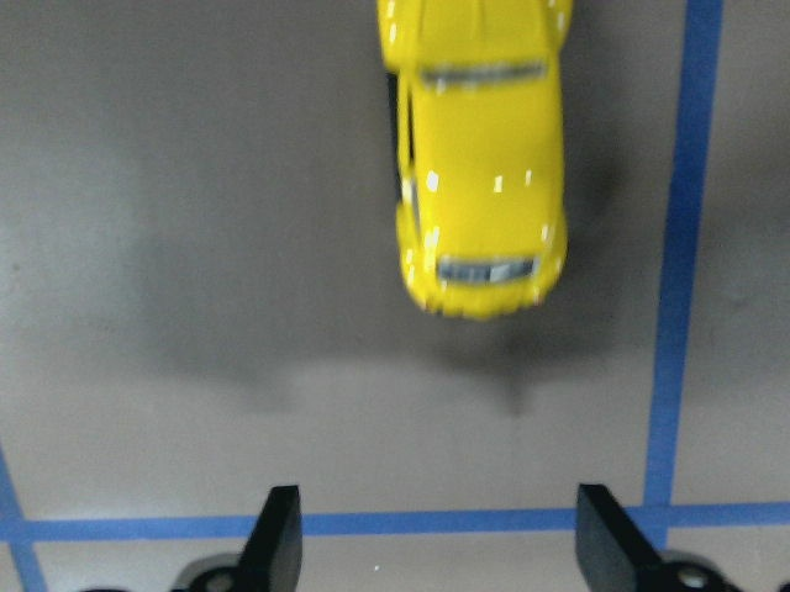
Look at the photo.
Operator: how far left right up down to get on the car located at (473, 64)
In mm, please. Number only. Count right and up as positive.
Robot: [+6, +117]
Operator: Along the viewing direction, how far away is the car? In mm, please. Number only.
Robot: 140
